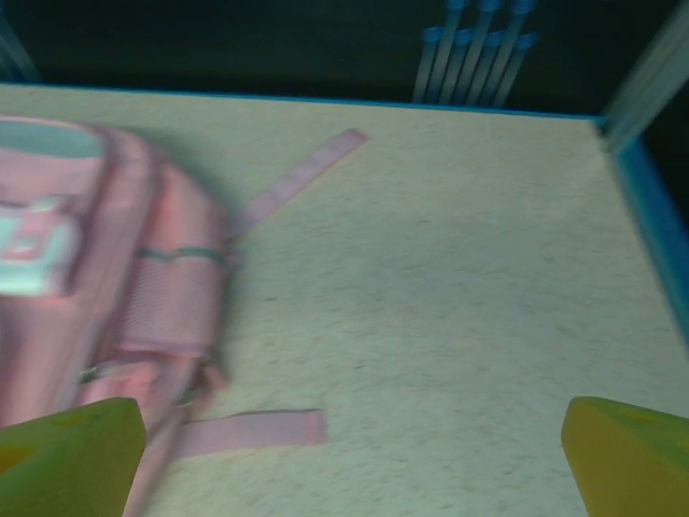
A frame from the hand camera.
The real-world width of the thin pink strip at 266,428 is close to 2.5 centimeters.
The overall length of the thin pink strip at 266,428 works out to 11.4 centimeters.
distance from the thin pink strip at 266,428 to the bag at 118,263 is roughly 17.0 centimeters
